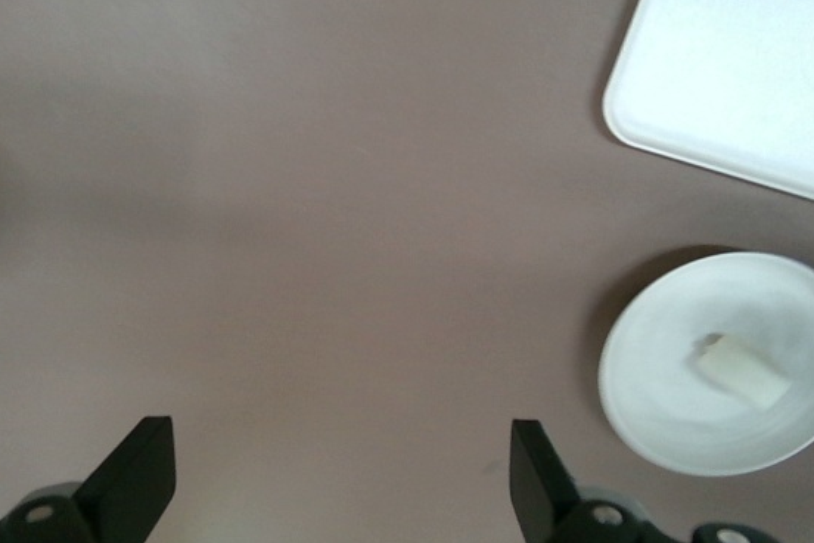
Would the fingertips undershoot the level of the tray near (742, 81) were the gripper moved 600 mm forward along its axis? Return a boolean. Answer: false
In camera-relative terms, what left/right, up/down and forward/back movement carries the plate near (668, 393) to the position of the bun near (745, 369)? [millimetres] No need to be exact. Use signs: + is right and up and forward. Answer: 39, 30, -43
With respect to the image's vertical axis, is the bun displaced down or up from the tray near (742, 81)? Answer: down
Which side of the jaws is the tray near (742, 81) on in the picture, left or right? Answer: right
